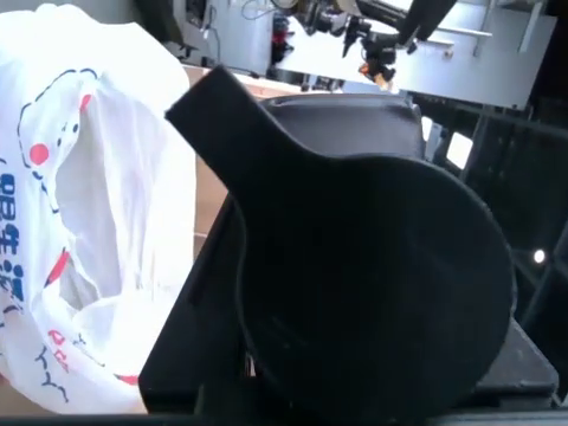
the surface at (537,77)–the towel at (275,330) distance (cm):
Not in this picture
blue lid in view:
Nope
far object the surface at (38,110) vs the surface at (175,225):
surface at (175,225)
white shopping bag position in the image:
(83,202)
